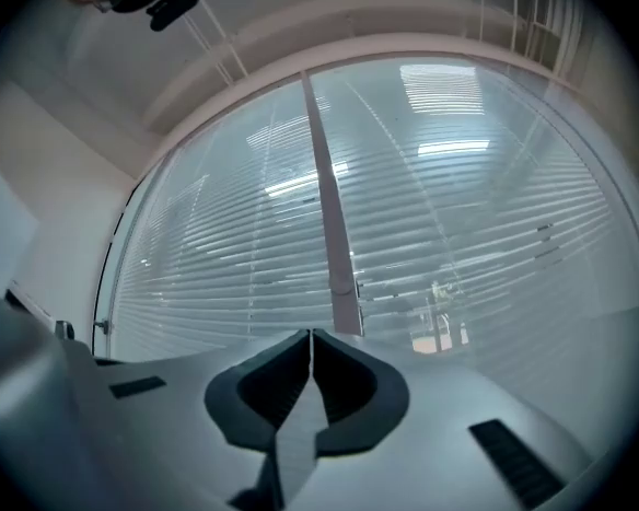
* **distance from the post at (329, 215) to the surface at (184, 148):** 1273 millimetres
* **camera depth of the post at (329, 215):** 271 millimetres
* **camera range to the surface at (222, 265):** 341 millimetres
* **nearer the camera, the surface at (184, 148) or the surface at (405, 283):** the surface at (405, 283)
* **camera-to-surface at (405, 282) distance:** 236 millimetres
